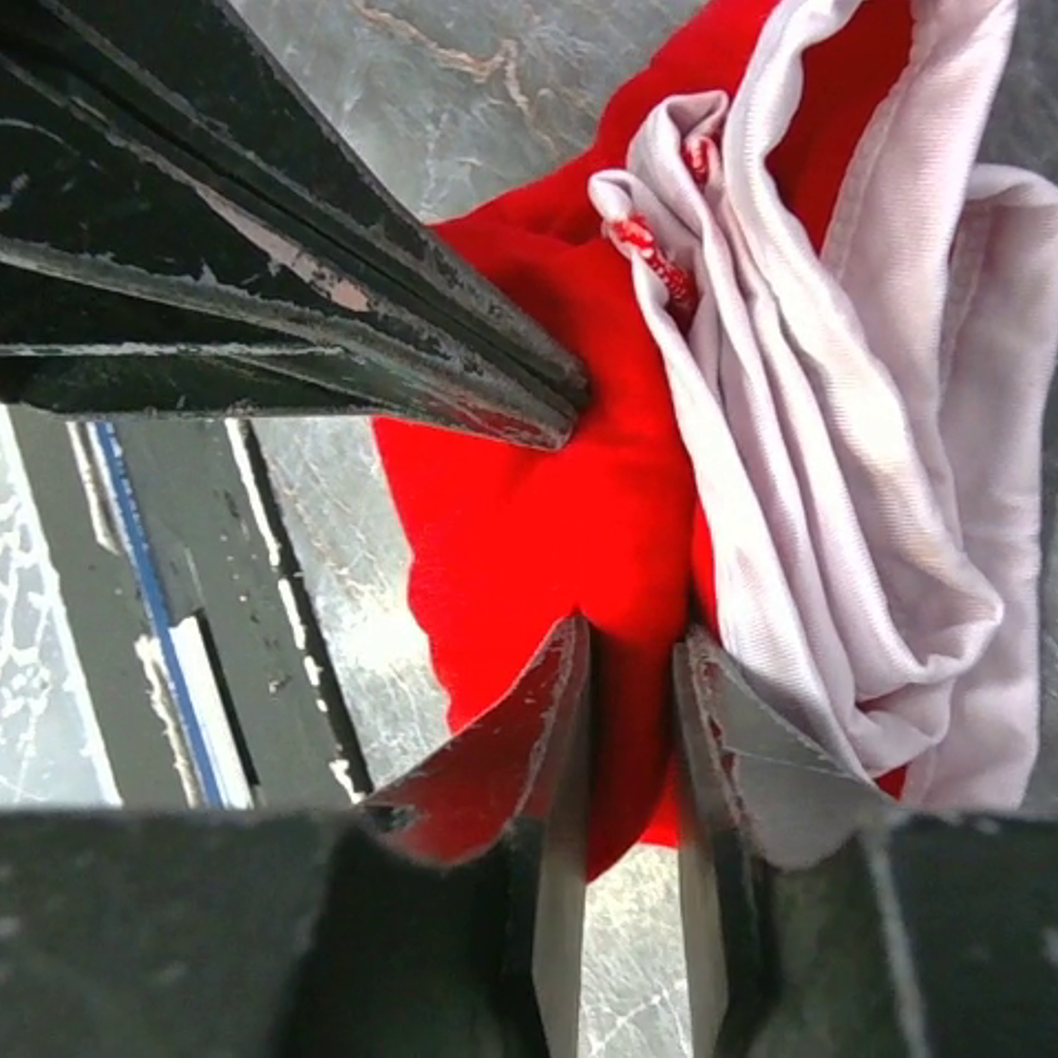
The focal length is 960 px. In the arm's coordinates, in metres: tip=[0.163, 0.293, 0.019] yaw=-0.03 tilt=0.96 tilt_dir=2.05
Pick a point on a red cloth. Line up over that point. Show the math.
Red cloth: pixel (562, 533)
Spot straight below the gripper: (687, 623)
Gap right in the image ≈ -0.005 m
Gap up in the image ≈ 0.018 m
Image right, in the arm's axes = (cos(yaw), sin(yaw)) = (cos(-0.03), sin(-0.03)) = (1.000, -0.030)
Image up, in the arm's axes = (-sin(yaw), cos(yaw)) = (0.030, 1.000)
Move = gap right * image right + gap up * image up = -0.005 * (1.000, -0.030) + 0.018 * (0.030, 1.000) = (-0.004, 0.018) m
Target = tip + move = (0.163, 0.293) + (-0.004, 0.018) = (0.159, 0.311) m
Length of the move = sqrt((-0.004)^2 + 0.018^2) = 0.018 m
Lined up before the move (within 0.02 m)? 0.018 < 0.02, so yes
